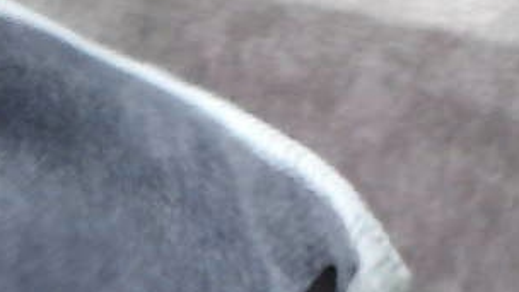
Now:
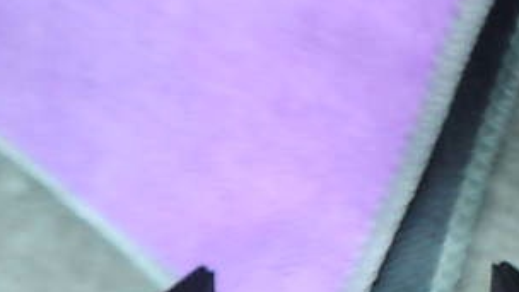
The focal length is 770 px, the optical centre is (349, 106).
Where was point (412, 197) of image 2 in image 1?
out of view
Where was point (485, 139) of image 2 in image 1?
out of view
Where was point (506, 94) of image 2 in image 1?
out of view
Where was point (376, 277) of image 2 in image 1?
out of view
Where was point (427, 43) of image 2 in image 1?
out of view
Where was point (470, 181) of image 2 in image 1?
out of view
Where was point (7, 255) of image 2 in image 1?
out of view
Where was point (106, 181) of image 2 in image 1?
out of view
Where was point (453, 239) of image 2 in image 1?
out of view
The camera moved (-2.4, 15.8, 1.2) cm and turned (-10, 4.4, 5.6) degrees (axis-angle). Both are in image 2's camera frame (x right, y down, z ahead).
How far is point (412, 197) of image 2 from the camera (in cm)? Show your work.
Match in image 1: out of view, so can't triangulate
Estimated depth ≈ 17.9 cm
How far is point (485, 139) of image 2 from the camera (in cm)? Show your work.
Match in image 1: out of view, so can't triangulate
Estimated depth ≈ 17.5 cm
